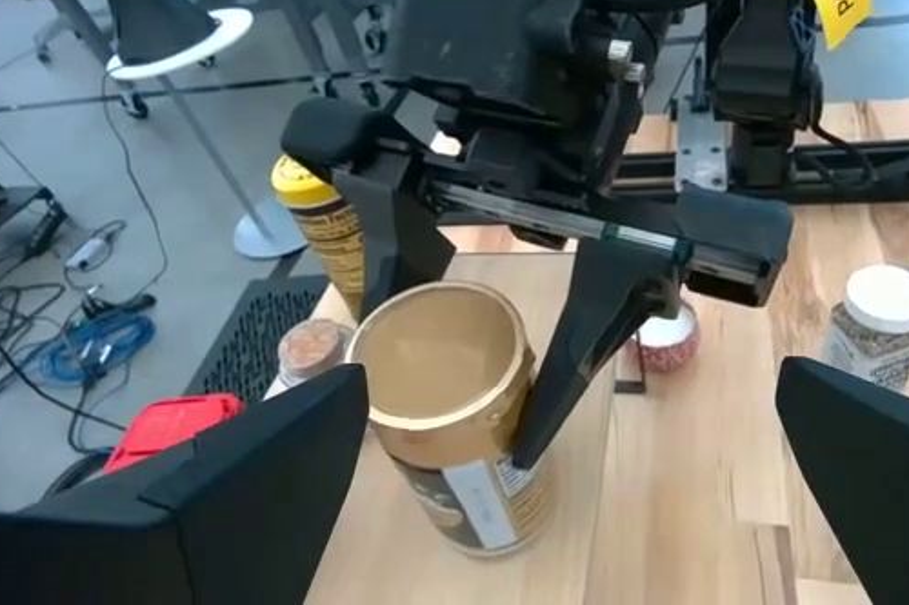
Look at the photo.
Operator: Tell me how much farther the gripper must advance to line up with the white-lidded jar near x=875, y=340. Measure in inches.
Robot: around 8.9 inches
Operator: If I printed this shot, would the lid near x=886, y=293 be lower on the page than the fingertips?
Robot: no
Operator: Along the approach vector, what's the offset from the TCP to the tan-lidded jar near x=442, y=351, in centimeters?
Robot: around 7.9 centimeters
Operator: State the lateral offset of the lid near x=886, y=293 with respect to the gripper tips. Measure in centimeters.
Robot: 20.4 centimeters to the right
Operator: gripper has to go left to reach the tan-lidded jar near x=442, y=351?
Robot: yes
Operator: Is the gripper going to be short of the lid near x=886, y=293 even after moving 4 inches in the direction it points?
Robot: yes
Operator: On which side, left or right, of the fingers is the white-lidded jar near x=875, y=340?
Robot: right
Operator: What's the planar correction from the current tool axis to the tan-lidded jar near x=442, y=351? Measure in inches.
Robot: 1.6 inches to the left; 1.3 inches down
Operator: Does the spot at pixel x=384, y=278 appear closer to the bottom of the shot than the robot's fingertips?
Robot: no
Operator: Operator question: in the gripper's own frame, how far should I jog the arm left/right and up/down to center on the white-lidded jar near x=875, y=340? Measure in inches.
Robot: 7.8 inches to the right; 3.9 inches down
